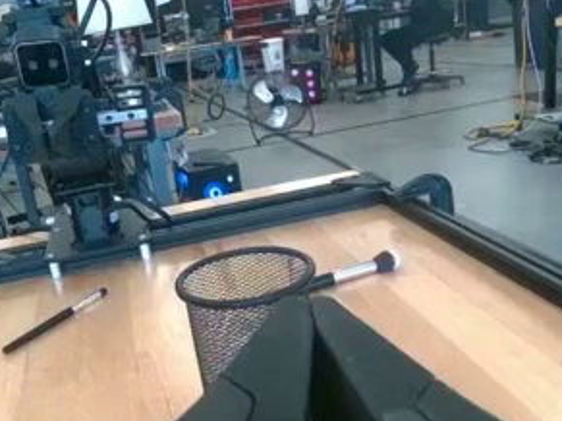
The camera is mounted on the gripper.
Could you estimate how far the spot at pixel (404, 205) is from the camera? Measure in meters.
0.77

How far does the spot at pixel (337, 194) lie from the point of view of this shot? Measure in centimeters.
82

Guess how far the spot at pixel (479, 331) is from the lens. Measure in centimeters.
47

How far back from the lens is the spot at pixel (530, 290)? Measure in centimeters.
53

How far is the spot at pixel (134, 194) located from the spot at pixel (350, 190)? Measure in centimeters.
28

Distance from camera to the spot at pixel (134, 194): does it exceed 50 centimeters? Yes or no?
Yes

